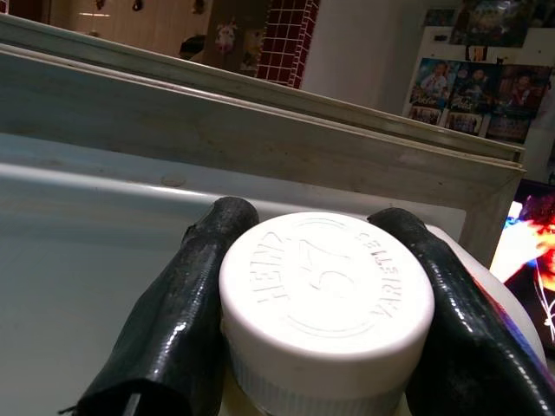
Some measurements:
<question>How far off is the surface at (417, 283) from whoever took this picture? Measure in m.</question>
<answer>0.062</answer>
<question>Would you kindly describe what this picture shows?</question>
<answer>Two glossy black gripper fingers are around a container with a white embossed cap, in front of a pale framed surface, with pictures on the wall and a bright colourful display in the background.</answer>
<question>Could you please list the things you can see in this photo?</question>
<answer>A white round lid with raised lettering, two black gripper fingers, a pale ledge or frame, pictures on a wall, a red tiled strip and a bright colourful screen.</answer>
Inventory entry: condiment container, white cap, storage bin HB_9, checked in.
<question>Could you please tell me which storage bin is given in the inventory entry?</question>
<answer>Storage bin HB_9</answer>
